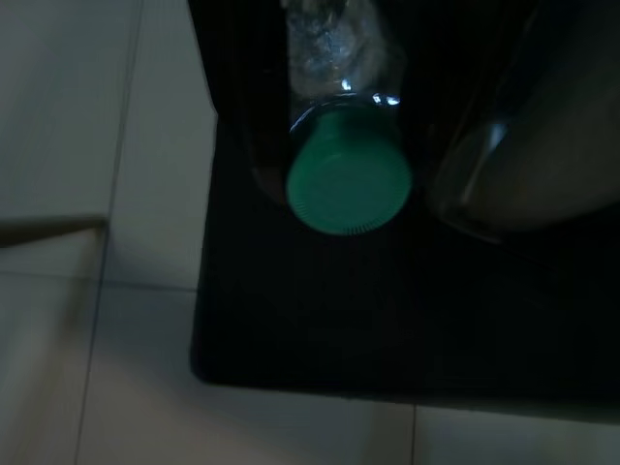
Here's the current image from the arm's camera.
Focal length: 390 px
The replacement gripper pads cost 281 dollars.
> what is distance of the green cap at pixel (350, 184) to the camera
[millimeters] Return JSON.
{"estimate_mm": 84}
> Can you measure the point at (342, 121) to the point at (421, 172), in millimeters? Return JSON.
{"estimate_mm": 21}
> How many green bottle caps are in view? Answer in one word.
One
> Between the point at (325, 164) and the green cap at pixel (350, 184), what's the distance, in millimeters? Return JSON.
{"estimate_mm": 7}
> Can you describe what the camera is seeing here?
A clear bottle with a green cap is seen from above, over a black flat surface with a rounded corner. Dark shapes and a blurry greyish object surround it. Pale floor tiles are visible beyond the edge of the surface.
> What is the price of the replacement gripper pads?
281 dollars
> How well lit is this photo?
It is quite dim, with much of the picture in shadow.
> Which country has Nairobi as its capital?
Kenya
